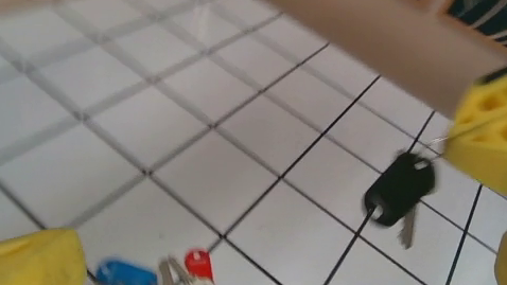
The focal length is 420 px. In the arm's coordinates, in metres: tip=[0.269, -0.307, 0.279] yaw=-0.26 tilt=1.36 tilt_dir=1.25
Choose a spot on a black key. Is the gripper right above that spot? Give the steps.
Black key: at (403, 188)
Going straight down, the gripper lands: below the image
Gap right in the image ≈ 0.078 m
Gap up in the image ≈ 0.083 m
Image right, in the arm's axes = (cos(yaw), sin(yaw)) = (cos(-0.26), sin(-0.26)) = (0.966, -0.257)
Image up, in the arm's axes = (-sin(yaw), cos(yaw)) = (0.257, 0.966)
Move = gap right × image right + gap up × image up = 0.078 × (0.966, -0.257) + 0.083 × (0.257, 0.966) = (0.097, 0.060) m
Target = tip + move = (0.269, -0.307) + (0.097, 0.060) = (0.366, -0.247) m
Length of the move = √(0.097² + 0.060²) = 0.114 m
Lined up (within 0.02 m)? 0.114 ≥ 0.02, so no
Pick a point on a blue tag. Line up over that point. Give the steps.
Blue tag: at (122, 274)
Going straight down, the gripper lands: below the image
Gap right in the image ≈ -0.059 m
Gap up in the image ≈ 0.120 m
Image right, in the arm's axes = (cos(yaw), sin(yaw)) = (cos(-0.26), sin(-0.26)) = (0.966, -0.257)
Image up, in the arm's axes = (-sin(yaw), cos(yaw)) = (0.257, 0.966)
Move = gap right × image right + gap up × image up = -0.059 × (0.966, -0.257) + 0.120 × (0.257, 0.966) = (-0.026, 0.131) m
Target = tip + move = (0.269, -0.307) + (-0.026, 0.131) = (0.243, -0.176) m
Length of the move = √((-0.026)² + 0.131²) = 0.134 m
Lined up before moving (within 0.02 m)? 0.134 ≥ 0.02, so no
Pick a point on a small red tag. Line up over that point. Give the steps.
Small red tag: at (198, 265)
Going straight down, the gripper lands: below the image
Gap right in the image ≈ 0.000 m
Gap up in the image ≈ 0.139 m
Image right, in the arm's axes = (cos(yaw), sin(yaw)) = (cos(-0.26), sin(-0.26)) = (0.966, -0.257)
Image up, in the arm's axes = (-sin(yaw), cos(yaw)) = (0.257, 0.966)
Move = gap right × image right + gap up × image up = 0.000 × (0.966, -0.257) + 0.139 × (0.257, 0.966) = (0.036, 0.134) m
Target = tip + move = (0.269, -0.307) + (0.036, 0.134) = (0.305, -0.173) m
Length of the move = √(0.036² + 0.134²) = 0.139 m
Lined up before moving (within 0.02 m)? 0.139 ≥ 0.02, so no
